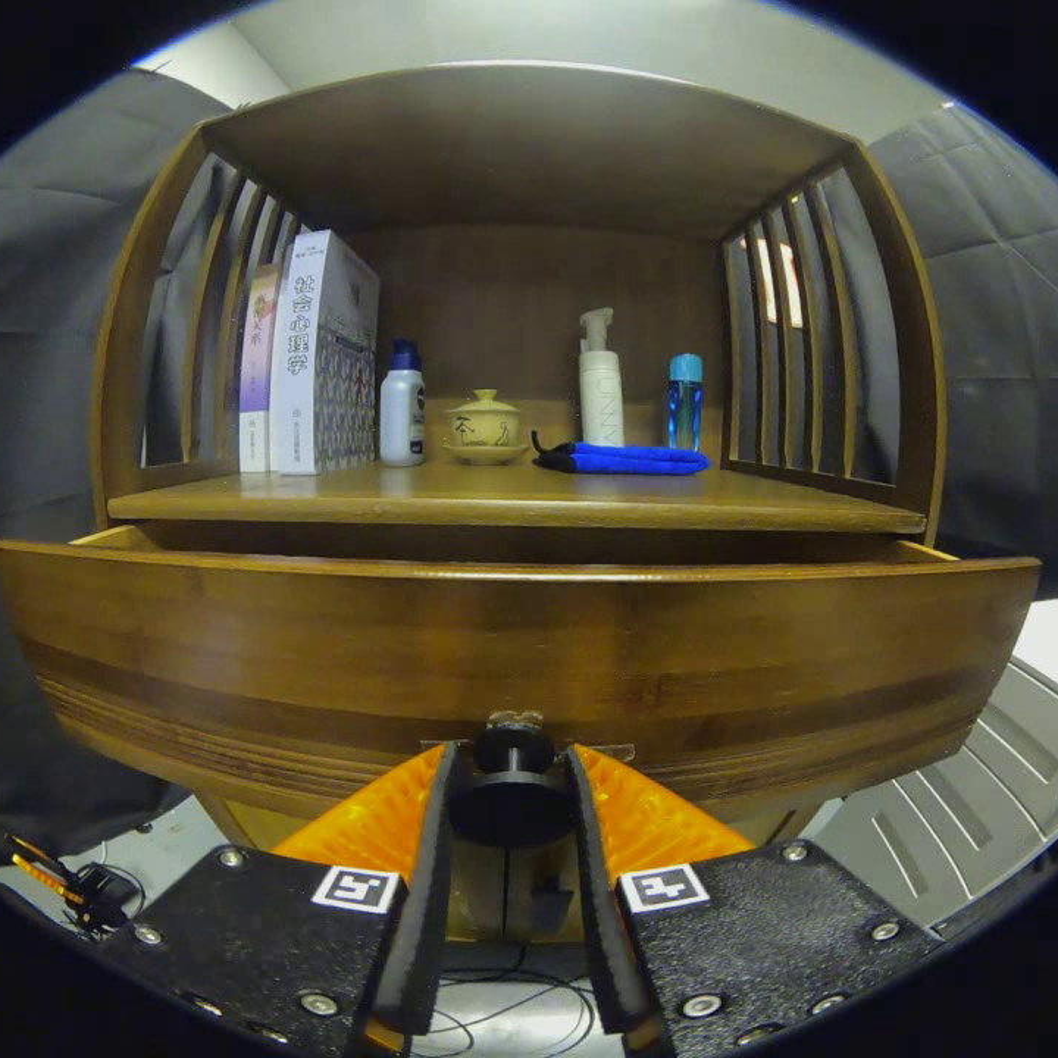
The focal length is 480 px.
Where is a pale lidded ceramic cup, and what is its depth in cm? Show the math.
Pixel: (482, 425)
Opposite edges: (448, 426), (520, 426)
Size in pixels = 520 - 448 = 72 px
Real size: about 6.7 cm
Depth = focal length * real size / size in pixels = 480 * 6.7 / 72 = 44.7 cm
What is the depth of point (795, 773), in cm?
15.7
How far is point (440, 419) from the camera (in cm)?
53.9
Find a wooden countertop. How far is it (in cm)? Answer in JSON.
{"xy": [732, 515], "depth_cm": 22.8}
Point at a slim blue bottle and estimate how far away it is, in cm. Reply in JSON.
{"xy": [684, 401], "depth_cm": 45.0}
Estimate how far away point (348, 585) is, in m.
0.139
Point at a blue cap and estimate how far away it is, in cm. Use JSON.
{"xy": [406, 357], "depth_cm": 40.5}
